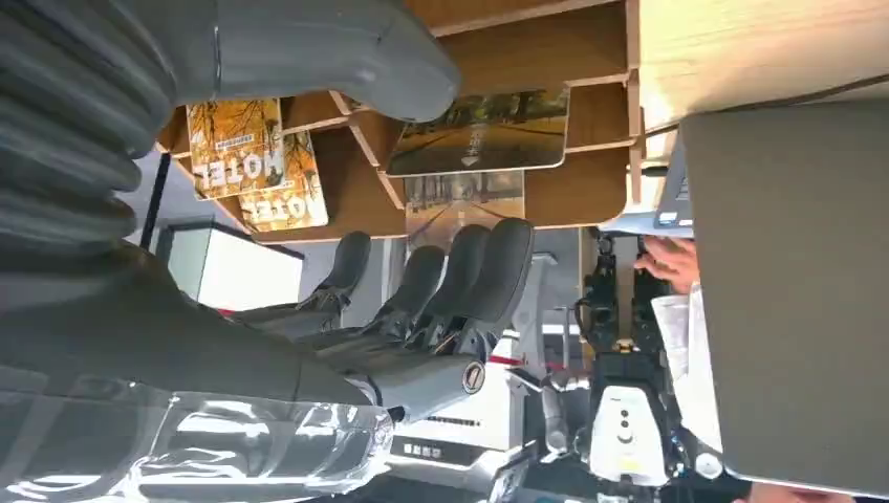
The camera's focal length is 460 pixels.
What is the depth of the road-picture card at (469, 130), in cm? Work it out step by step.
True size ≈ 5.3 cm
Edge pixels: (400, 135), (567, 125)
Size in pixels = √((567 − 400)² + (135 − 125)²) = 167 px
Depth = focal length × true size / size in pixels = 460 × 5.3 / 167 = 14.6 cm
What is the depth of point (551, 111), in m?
0.138
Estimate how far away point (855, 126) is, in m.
0.294
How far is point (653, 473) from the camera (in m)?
1.710
